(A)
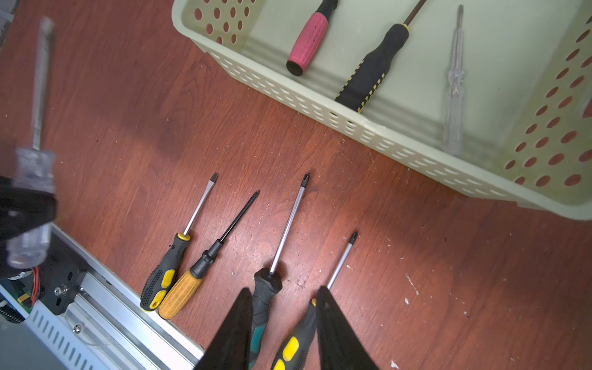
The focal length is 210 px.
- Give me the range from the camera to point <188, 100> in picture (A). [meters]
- Approx. 0.249 meters
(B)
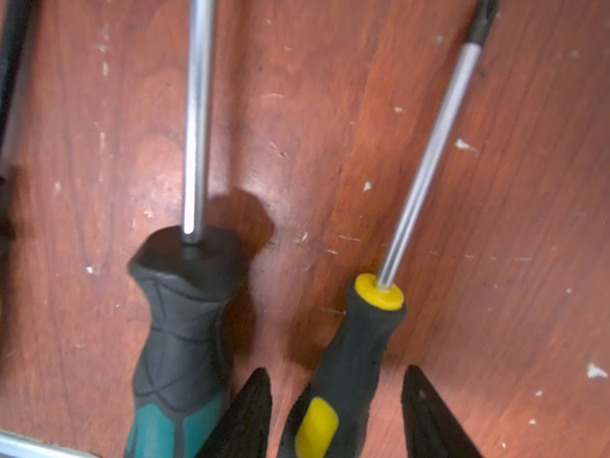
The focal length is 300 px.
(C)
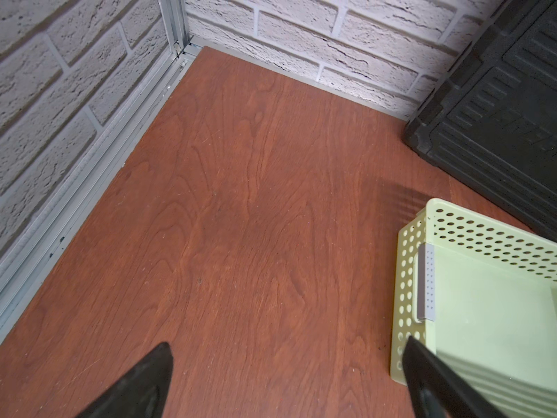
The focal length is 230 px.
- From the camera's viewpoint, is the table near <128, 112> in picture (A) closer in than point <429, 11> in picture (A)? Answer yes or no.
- No
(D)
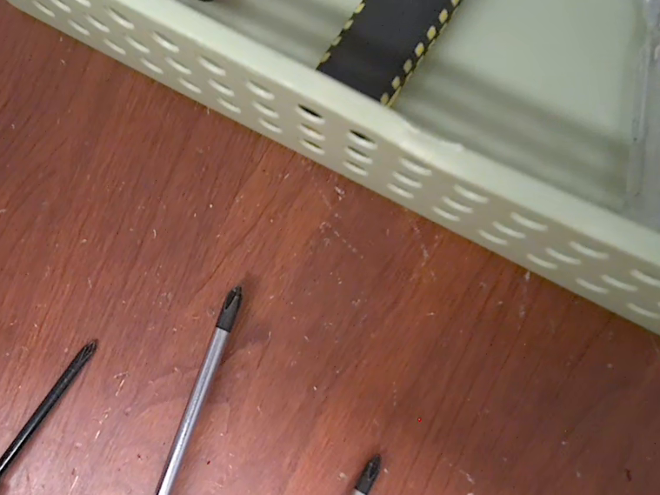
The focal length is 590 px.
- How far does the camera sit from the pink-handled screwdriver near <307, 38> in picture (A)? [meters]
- Approx. 0.197 meters
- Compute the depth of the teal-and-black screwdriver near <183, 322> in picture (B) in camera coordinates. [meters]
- Approx. 0.081 meters
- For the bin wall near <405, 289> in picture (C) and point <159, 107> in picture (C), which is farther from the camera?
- Point <159, 107> in picture (C)
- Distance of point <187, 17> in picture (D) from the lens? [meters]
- Approx. 0.133 meters
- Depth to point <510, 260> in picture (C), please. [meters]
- Approx. 0.335 meters
